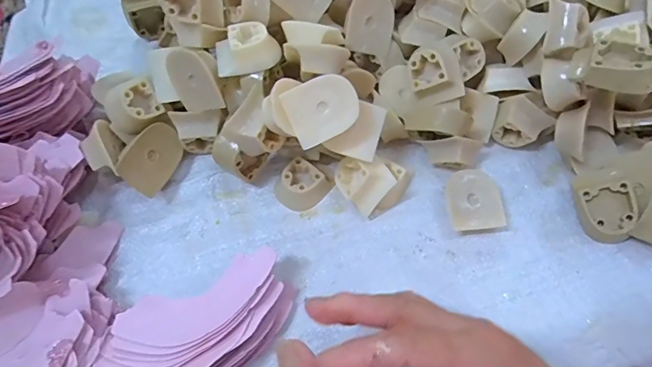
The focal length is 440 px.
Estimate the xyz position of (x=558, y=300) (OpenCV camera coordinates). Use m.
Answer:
(0.173, 0.087, 0.332)

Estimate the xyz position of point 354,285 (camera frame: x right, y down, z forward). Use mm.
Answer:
(22, 77, 339)

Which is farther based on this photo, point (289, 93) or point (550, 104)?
point (550, 104)

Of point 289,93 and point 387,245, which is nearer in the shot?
point 289,93

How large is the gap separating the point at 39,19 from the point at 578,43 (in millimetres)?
488

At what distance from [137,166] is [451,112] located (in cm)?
24.8

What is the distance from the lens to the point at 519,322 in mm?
326

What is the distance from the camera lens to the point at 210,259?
35.0 cm

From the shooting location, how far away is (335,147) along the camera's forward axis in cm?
33.5

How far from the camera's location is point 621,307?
12.86 inches

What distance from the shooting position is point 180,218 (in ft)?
1.19

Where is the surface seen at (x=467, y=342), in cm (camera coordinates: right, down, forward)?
(6.6, 7.4, 20.8)

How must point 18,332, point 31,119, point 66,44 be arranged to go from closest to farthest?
1. point 18,332
2. point 31,119
3. point 66,44

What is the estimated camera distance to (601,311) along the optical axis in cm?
32.6

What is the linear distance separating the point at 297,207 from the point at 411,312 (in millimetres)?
163

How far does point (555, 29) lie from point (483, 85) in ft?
0.22

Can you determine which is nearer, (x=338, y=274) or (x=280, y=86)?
(x=280, y=86)

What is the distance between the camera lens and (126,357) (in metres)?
0.29

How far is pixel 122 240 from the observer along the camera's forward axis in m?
0.35

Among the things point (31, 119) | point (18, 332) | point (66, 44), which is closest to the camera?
point (18, 332)

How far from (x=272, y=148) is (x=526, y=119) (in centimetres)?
20.7

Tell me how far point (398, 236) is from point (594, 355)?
0.16 meters

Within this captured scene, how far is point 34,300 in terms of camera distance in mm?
310
